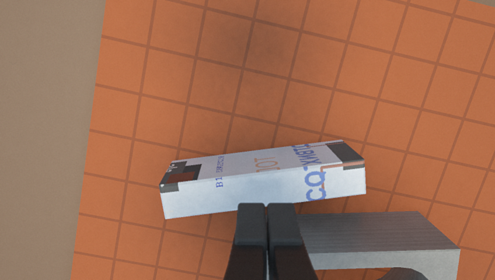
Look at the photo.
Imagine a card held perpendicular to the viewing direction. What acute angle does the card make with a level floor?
14 degrees
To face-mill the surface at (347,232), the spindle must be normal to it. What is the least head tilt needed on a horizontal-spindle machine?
0 degrees
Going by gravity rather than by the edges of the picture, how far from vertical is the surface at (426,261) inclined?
90 degrees
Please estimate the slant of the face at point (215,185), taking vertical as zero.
90 degrees
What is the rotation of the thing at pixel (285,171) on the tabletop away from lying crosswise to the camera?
7 degrees
